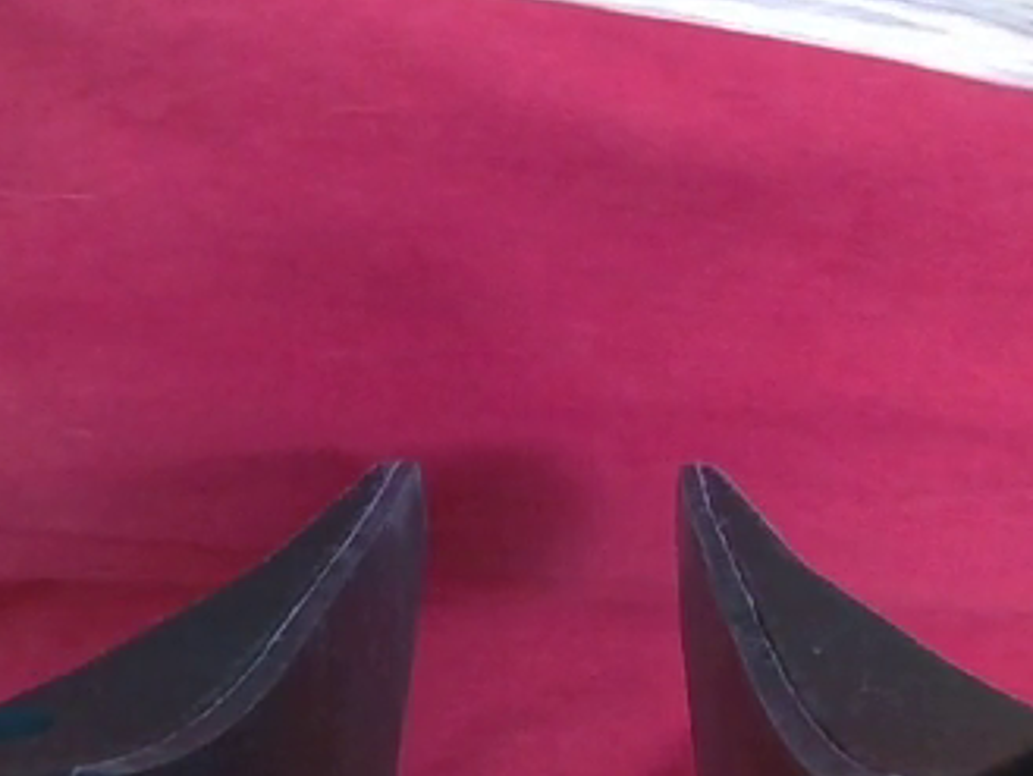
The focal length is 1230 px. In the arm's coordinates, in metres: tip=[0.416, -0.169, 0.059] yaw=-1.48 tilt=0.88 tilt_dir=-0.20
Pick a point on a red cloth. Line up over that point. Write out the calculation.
Red cloth: at (36, 246)
Going straight down, the gripper lands at: (481, 457)
Gap right in the picture ~ -0.059 m
Gap up in the picture ~ 0.032 m
Picture right, in the arm's axes = (cos(yaw), sin(yaw)) = (cos(-1.48), sin(-1.48)) = (0.091, -0.996)
Picture up, in the arm's axes = (-sin(yaw), cos(yaw)) = (0.996, 0.091)
Move = gap right * picture right + gap up * picture up = -0.059 * (0.091, -0.996) + 0.032 * (0.996, 0.091) = (0.027, 0.062) m
Target = tip + move = (0.416, -0.169) + (0.027, 0.062) = (0.443, -0.107) m
Length of the move = sqrt(0.027**2 + 0.062**2) = 0.068 m
Lined up before moving (within 0.02 m)? 0.068 >= 0.02, so no
